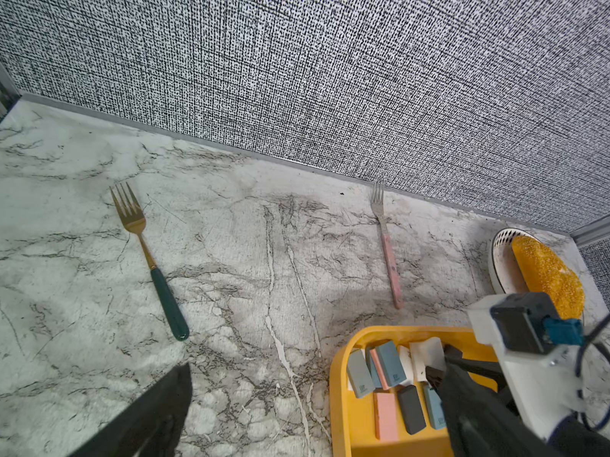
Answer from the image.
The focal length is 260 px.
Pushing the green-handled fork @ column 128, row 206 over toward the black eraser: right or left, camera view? right
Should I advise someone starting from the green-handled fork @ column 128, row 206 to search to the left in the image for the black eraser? no
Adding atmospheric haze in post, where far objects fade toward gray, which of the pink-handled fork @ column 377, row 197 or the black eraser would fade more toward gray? the pink-handled fork
